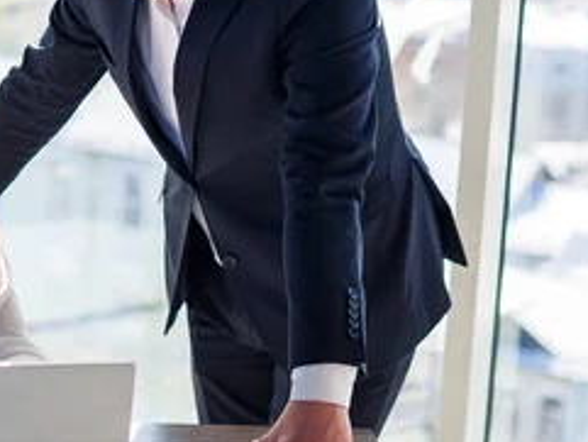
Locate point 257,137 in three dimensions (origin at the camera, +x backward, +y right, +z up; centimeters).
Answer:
(-243, -5, 11)

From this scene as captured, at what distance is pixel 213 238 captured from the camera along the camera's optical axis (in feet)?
8.32

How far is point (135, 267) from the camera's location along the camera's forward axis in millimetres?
3441

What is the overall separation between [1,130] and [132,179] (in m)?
0.67

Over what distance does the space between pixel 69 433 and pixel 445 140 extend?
1.53m

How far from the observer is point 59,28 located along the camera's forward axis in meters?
2.71

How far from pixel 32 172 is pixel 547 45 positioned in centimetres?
103

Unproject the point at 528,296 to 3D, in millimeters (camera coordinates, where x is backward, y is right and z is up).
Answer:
(-3199, 408, -132)

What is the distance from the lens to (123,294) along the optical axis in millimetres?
3465

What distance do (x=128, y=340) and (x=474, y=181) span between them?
794 mm

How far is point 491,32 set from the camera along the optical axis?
120 inches

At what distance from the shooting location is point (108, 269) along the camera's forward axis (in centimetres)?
346

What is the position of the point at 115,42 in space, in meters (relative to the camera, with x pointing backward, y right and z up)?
(-2.53, -0.25, 0.25)

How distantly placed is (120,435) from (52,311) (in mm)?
1756

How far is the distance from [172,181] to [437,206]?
1.29 feet

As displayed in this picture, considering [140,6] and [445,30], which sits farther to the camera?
[445,30]

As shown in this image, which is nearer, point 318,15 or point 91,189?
point 318,15

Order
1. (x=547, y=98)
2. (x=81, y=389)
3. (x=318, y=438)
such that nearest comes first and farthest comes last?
1. (x=81, y=389)
2. (x=318, y=438)
3. (x=547, y=98)

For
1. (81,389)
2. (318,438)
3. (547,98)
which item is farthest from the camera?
(547,98)

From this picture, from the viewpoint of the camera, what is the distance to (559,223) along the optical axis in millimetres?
3151

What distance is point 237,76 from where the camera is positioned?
2.39 meters

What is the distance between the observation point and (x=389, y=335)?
2.56m

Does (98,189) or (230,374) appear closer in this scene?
(230,374)
